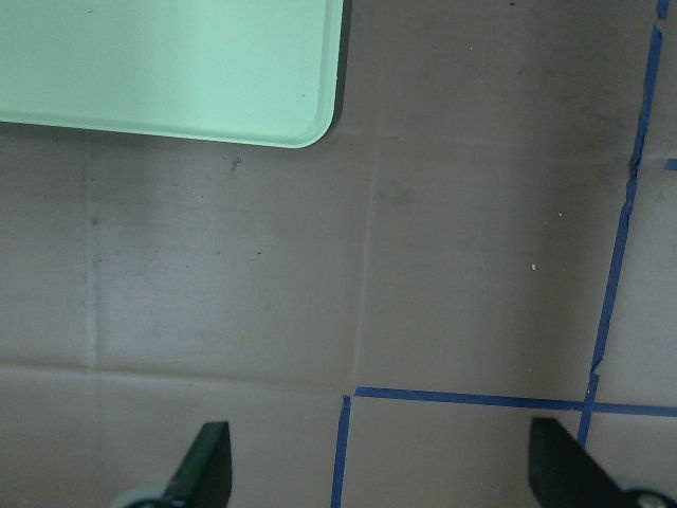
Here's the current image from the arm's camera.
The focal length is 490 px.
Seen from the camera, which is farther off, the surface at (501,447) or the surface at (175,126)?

surface at (501,447)

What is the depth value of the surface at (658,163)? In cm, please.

43.2

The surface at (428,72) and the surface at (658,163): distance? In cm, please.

21.9

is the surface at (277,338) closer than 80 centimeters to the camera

yes

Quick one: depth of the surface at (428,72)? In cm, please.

41.6

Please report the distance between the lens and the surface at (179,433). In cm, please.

47.9

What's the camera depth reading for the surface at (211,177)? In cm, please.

43.1

